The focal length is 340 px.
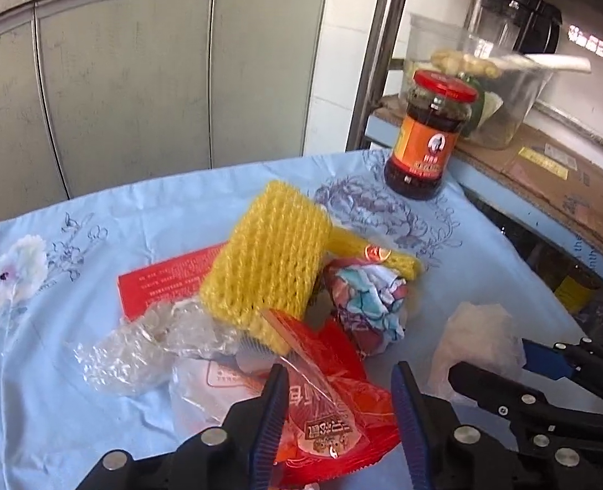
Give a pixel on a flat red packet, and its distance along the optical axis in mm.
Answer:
[161,282], 214 mm

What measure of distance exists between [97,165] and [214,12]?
1.405 ft

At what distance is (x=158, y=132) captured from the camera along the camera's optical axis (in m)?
0.733

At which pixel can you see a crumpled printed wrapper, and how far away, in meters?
[369, 299], 0.198 meters

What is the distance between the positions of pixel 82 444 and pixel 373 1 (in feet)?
3.394

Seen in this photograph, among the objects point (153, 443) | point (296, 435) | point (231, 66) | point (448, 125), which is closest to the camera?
point (296, 435)

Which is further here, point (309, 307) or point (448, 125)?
point (448, 125)

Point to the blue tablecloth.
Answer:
(56, 399)

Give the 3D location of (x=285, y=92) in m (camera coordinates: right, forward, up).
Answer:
(-0.057, 0.967, 0.462)

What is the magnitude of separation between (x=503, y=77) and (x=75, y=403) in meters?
0.553

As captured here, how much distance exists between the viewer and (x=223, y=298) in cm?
14.7

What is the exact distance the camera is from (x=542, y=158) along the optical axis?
0.451 meters

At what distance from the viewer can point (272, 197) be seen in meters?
0.176

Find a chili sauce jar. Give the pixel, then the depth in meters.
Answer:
(428,138), 0.309 meters

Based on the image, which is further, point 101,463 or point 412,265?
point 412,265

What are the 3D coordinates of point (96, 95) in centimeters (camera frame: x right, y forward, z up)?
(-42.4, 56.3, 31.7)

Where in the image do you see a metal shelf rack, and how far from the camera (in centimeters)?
[388, 21], 39.3 centimeters

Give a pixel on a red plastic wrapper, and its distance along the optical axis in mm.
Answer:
(327, 409), 122 mm

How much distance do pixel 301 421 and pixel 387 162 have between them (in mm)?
304

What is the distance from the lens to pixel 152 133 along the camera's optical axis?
72.4 centimetres

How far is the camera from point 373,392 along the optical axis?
5.07 inches

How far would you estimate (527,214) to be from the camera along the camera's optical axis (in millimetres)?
373

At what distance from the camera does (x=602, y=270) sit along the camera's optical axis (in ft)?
1.031
